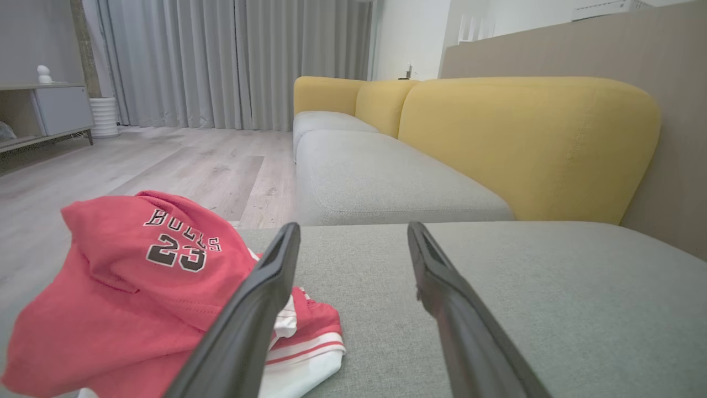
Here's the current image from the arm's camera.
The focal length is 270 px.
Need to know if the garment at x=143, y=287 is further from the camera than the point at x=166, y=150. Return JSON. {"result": false}
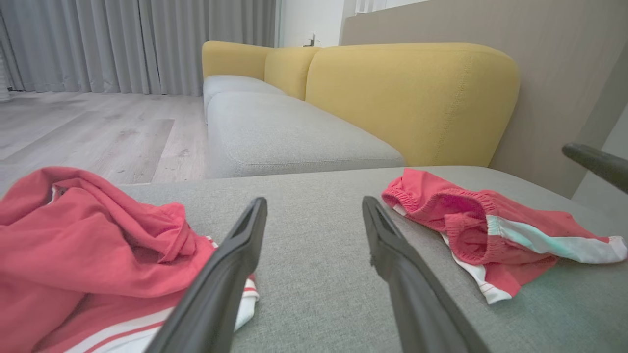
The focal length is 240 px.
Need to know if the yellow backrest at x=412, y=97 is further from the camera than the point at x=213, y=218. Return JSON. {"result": true}
